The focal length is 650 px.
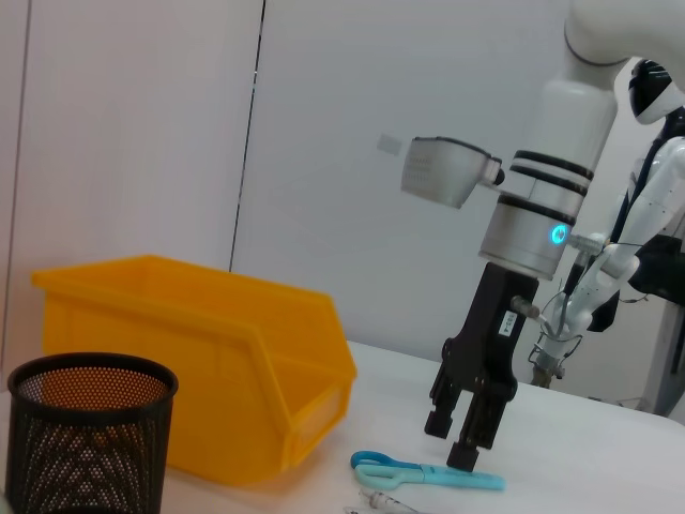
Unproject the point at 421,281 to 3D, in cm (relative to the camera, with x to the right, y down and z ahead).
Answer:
(11.2, 2.8, 85.1)

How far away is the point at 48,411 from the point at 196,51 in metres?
0.529

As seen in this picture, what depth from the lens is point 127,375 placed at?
38.3 cm

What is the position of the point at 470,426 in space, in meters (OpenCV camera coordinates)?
(0.106, 0.132, 0.518)

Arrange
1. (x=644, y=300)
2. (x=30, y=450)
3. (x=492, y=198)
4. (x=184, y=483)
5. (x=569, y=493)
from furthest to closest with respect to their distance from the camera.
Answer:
(x=644, y=300)
(x=492, y=198)
(x=569, y=493)
(x=184, y=483)
(x=30, y=450)

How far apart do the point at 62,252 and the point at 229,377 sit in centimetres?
24.2

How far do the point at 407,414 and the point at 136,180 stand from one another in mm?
362

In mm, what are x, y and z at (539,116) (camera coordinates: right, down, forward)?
(154, -109, 496)

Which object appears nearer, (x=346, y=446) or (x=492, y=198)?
(x=346, y=446)

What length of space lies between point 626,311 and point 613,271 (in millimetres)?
822

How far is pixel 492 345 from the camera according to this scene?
51.2cm

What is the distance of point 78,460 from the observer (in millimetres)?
312

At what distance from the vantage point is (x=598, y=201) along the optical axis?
2511 millimetres

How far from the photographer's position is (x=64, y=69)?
548mm

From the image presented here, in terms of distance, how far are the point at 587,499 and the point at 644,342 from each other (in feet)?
7.595

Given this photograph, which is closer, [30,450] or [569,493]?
[30,450]

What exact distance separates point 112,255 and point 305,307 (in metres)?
0.230

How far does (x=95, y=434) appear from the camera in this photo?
31.0 cm

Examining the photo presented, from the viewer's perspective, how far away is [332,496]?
46.9 cm

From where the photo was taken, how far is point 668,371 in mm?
1986

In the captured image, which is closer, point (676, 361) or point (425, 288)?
point (425, 288)

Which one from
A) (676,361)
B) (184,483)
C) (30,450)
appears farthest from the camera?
(676,361)

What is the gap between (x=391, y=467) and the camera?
510mm
